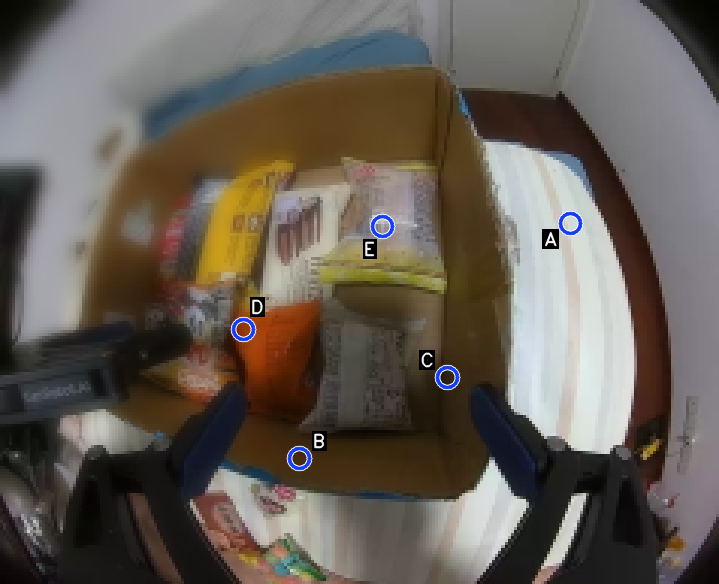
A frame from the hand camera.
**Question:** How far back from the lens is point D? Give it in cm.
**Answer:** 20.4 cm

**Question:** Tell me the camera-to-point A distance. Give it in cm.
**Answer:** 20.2 cm

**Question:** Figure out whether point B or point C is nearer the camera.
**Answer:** point B

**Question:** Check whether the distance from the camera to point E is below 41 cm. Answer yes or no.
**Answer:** yes

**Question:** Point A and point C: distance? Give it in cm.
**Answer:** 19.4 cm

